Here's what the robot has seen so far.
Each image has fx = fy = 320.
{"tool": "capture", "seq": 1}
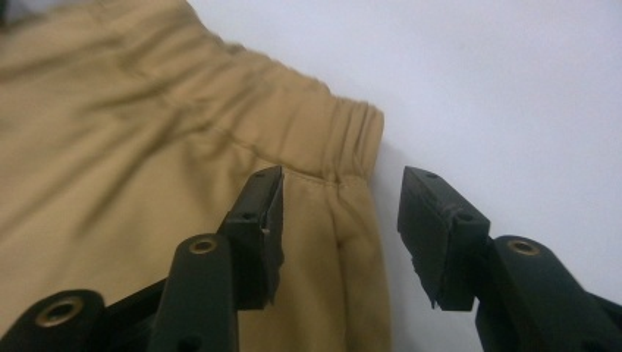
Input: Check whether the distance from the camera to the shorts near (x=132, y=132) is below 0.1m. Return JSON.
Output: {"estimate": false}
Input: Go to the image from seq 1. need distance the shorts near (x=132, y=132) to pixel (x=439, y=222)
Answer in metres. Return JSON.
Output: {"estimate_m": 0.170}
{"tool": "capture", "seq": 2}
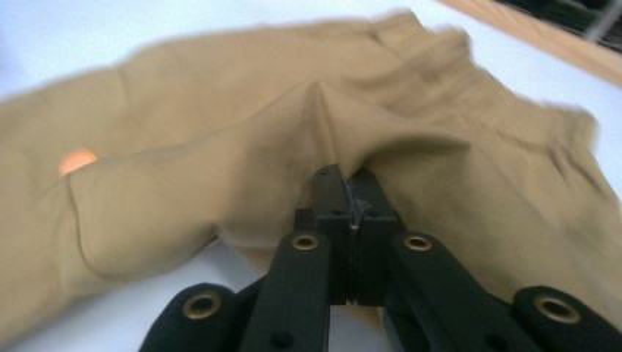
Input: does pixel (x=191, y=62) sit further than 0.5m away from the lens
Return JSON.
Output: {"estimate": false}
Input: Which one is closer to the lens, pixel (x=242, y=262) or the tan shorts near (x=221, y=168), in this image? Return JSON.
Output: {"estimate": "tan shorts near (x=221, y=168)"}
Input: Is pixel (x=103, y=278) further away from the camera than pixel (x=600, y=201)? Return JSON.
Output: {"estimate": false}
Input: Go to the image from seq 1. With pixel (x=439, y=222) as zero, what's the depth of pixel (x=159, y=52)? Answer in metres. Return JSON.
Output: {"estimate_m": 0.121}
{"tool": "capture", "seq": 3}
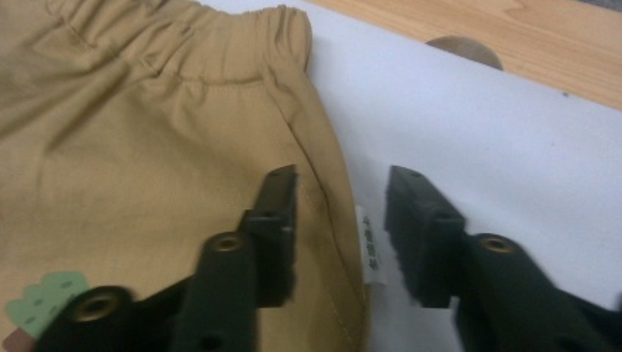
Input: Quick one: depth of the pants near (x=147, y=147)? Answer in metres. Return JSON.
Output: {"estimate_m": 0.139}
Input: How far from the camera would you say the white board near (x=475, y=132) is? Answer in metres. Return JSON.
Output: {"estimate_m": 0.135}
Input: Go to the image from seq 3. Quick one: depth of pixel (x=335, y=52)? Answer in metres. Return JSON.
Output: {"estimate_m": 0.160}
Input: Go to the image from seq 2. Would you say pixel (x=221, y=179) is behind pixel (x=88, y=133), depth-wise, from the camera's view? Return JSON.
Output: {"estimate": false}
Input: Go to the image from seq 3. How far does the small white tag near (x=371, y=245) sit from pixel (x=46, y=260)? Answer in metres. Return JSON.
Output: {"estimate_m": 0.106}
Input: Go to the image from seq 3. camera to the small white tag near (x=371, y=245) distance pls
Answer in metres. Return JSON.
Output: {"estimate_m": 0.098}
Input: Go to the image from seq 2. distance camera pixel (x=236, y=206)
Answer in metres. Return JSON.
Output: {"estimate_m": 0.115}
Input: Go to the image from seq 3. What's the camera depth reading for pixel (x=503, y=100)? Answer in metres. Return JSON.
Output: {"estimate_m": 0.142}
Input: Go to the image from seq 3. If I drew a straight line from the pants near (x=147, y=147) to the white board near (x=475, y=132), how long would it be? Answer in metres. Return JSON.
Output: {"estimate_m": 0.142}
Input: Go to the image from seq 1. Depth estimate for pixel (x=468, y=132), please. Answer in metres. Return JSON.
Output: {"estimate_m": 0.166}
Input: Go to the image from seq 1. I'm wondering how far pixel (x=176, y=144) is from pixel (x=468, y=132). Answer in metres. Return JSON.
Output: {"estimate_m": 0.158}
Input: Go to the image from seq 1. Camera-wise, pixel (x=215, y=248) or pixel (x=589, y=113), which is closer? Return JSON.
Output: {"estimate": "pixel (x=215, y=248)"}
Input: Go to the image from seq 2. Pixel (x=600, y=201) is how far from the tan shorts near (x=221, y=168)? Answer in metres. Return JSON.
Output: {"estimate_m": 0.195}
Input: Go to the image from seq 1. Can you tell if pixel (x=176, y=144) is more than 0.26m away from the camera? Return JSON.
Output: {"estimate": false}
